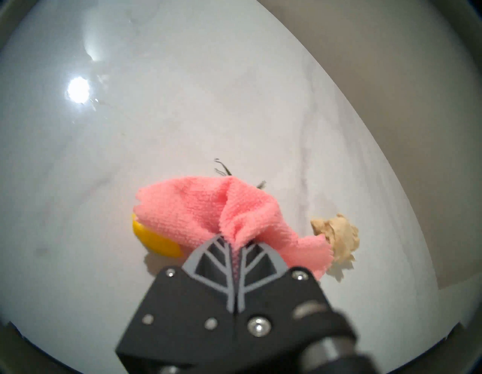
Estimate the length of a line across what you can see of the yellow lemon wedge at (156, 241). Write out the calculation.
Physical size ≈ 3.3 cm
Edges: (132, 225), (179, 257)
Size in pixels = √((179 - 132)² + (257 - 225)²) = 57 px
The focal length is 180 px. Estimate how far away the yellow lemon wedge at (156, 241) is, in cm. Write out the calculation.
Depth = focal length · physical size / size in pixels = 180 · 3.3 / 57 = 10.4 cm
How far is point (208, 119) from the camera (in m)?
0.17
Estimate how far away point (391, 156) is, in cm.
68.4
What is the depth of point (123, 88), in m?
0.14
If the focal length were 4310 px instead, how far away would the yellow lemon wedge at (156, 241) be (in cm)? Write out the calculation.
Depth = focal length · physical size / size in pixels = 4310 · 3.3 / 57 = 249.5 cm
